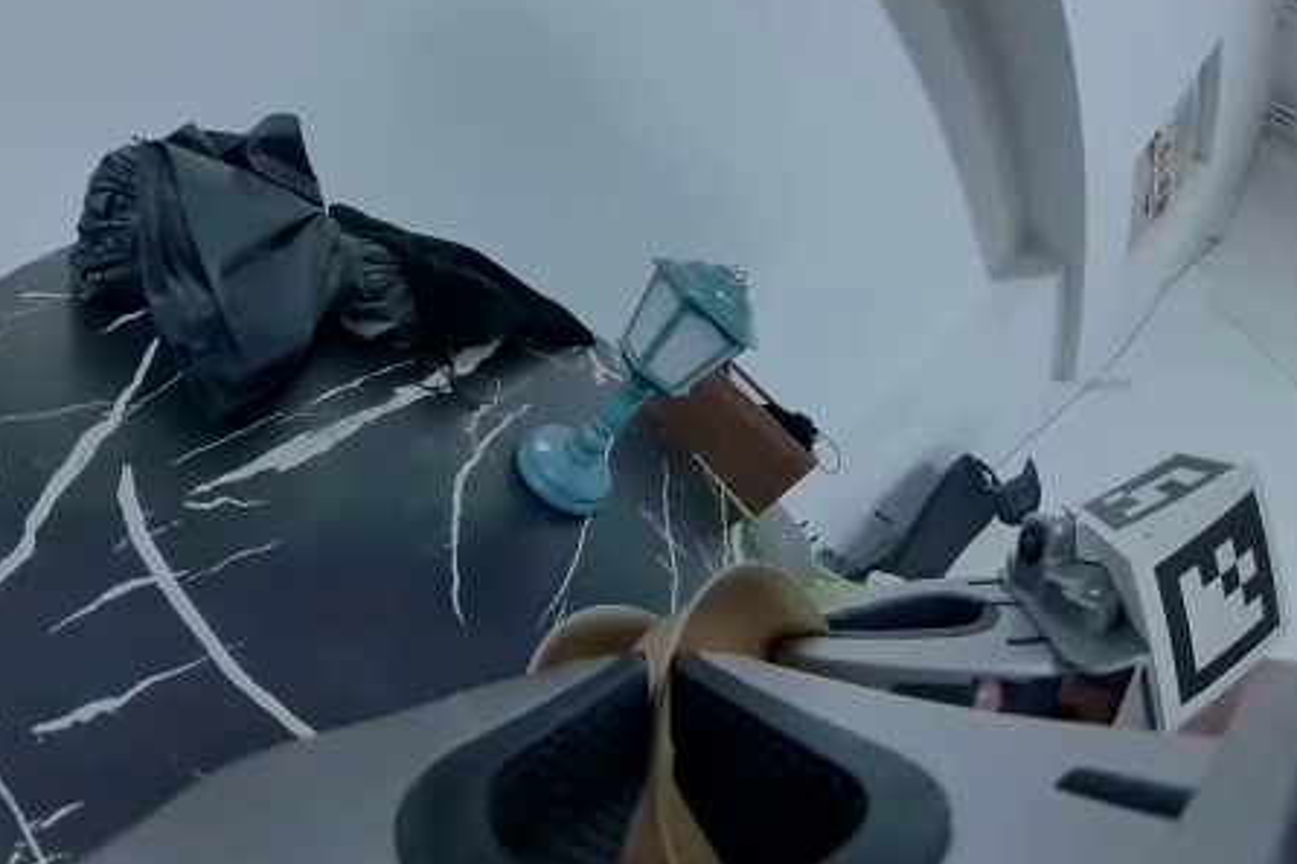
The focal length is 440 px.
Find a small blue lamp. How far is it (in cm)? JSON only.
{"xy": [690, 324], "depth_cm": 23.2}
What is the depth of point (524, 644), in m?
0.201
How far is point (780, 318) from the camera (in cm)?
73.1
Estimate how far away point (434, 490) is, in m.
0.229
